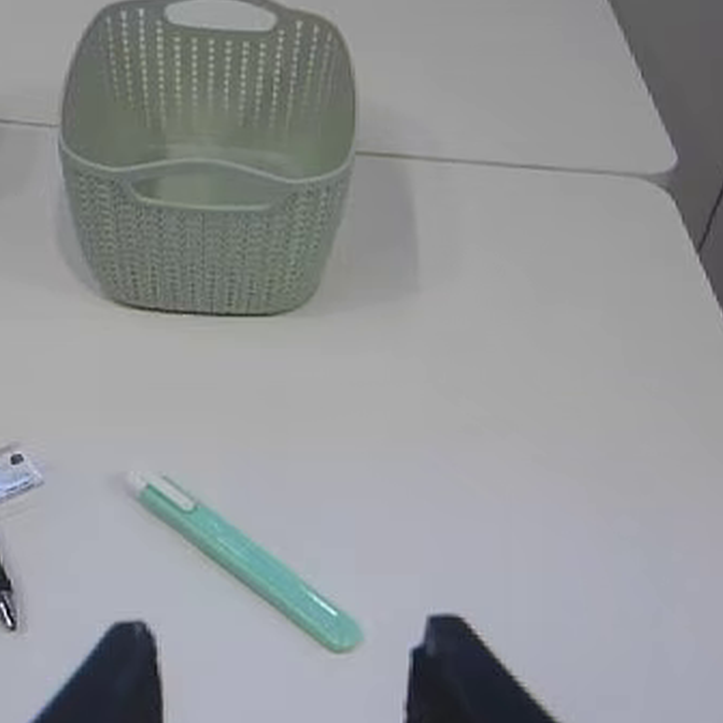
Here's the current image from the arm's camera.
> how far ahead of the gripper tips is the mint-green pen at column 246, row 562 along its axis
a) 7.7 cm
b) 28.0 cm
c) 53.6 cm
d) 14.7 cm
b
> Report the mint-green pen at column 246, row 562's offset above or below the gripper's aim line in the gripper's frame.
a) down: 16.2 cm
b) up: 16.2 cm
a
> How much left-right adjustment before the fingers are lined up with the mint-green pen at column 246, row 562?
left: 0.9 cm
